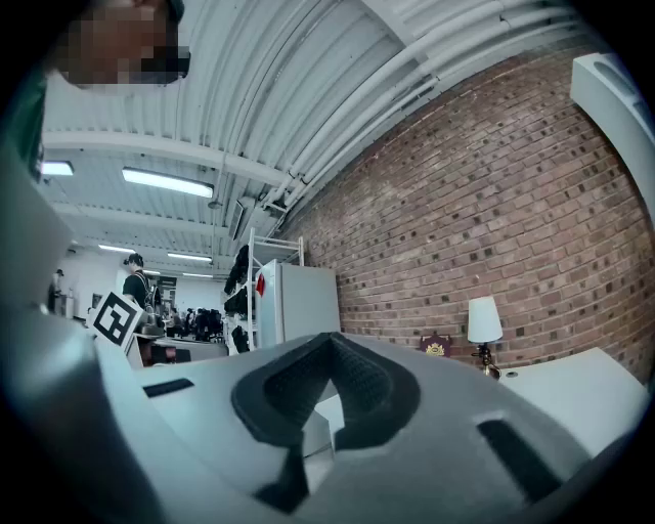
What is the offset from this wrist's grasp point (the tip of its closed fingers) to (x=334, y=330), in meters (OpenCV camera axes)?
(0.037, 0.513, 1.036)

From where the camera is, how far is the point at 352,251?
1.282 metres

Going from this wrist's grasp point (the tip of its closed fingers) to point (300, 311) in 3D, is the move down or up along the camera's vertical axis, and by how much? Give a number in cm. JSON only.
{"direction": "down", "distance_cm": 31.4}

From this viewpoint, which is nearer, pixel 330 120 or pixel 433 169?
pixel 433 169

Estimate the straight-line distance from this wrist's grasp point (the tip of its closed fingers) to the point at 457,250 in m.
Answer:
0.897

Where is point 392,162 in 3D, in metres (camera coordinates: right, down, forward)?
(0.481, -0.742, 1.037)

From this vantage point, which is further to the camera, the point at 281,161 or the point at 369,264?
the point at 281,161

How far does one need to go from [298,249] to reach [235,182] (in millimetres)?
1402

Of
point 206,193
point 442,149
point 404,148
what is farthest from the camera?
point 206,193

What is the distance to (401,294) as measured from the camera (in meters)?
0.910

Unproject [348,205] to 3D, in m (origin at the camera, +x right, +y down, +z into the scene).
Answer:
(0.168, -0.489, 1.381)

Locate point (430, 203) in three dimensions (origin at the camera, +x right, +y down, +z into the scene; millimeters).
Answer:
(607, -333, 813)

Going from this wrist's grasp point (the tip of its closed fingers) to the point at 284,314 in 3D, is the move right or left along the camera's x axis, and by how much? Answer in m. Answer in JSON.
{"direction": "left", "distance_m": 0.288}

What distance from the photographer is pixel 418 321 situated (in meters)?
0.803

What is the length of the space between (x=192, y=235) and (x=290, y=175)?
317.4cm

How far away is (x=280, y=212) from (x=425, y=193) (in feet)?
6.188

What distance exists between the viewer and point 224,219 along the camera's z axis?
265.9 cm

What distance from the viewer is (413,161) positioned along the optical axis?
2.954 ft

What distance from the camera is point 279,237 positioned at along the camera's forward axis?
8.731 ft

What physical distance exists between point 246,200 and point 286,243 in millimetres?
1120

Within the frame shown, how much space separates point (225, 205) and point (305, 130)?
1864mm

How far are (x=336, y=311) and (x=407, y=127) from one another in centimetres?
160.2

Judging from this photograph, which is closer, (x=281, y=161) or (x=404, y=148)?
(x=404, y=148)

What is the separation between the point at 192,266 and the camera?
368.3 cm

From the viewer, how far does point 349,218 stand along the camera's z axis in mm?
1355

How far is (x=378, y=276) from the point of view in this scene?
1.062 meters

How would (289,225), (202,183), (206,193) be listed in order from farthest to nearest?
(289,225) > (206,193) > (202,183)
